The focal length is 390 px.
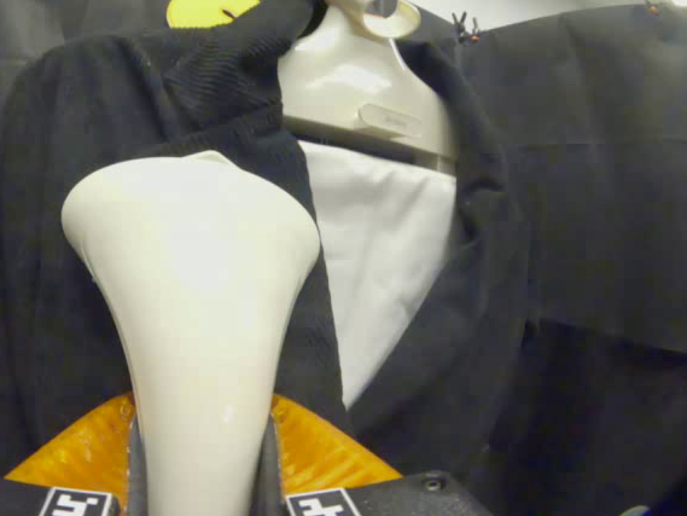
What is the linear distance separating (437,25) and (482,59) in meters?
0.176

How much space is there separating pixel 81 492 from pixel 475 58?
1.125 m

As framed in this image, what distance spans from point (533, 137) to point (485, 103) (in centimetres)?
18.2

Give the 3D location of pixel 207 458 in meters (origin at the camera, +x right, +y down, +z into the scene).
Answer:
(-0.033, 0.066, 0.091)

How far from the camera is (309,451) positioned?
0.099m

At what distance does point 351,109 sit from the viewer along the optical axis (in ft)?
0.719

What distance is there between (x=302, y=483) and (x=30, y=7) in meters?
0.776

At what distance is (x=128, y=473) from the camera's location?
7.4cm

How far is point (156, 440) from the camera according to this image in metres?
0.090

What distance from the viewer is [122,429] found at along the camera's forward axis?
0.093m

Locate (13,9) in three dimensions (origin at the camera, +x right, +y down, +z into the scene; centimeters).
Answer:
(-49.5, -49.1, 33.2)

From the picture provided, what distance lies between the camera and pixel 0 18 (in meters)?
0.323

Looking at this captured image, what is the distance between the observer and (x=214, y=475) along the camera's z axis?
0.090 meters

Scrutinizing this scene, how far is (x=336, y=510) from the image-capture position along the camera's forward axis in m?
0.066

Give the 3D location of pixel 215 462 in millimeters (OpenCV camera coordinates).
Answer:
(-30, 67, 92)

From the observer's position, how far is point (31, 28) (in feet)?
1.202
